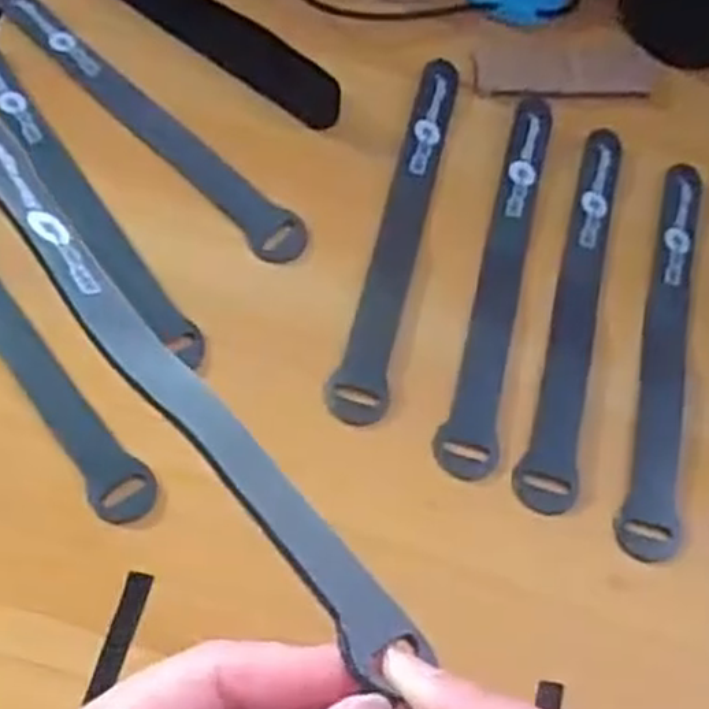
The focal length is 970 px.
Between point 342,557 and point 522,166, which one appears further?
point 522,166

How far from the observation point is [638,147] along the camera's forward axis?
52.8 centimetres

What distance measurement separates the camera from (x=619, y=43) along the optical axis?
57.4 centimetres

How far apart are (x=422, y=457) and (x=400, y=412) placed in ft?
0.074

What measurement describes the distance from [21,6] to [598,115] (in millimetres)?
298

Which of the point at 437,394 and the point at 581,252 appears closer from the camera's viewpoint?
the point at 437,394

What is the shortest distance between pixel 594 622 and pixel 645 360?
5.13 inches

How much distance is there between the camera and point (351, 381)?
42.3 cm

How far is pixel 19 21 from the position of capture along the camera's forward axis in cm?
50.0

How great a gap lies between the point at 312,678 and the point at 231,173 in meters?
0.316

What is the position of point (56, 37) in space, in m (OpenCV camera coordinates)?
(-0.150, -0.159, 0.499)

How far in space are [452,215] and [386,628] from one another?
299mm

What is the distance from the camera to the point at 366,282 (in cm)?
45.4

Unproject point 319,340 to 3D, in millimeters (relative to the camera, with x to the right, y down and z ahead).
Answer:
(-16, -6, 434)

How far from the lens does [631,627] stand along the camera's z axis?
39.0 cm

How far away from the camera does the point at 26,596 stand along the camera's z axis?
37.0cm

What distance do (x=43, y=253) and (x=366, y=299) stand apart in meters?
0.211

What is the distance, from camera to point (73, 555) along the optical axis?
0.380 metres

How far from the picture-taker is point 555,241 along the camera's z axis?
48.7cm

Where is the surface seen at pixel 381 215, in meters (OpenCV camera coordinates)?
(0.012, -0.065, 0.478)

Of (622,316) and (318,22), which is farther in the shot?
(318,22)

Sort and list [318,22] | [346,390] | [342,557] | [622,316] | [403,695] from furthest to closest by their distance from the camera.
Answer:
[318,22], [622,316], [346,390], [342,557], [403,695]

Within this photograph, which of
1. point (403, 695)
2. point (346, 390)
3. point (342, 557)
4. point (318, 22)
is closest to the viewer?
point (403, 695)
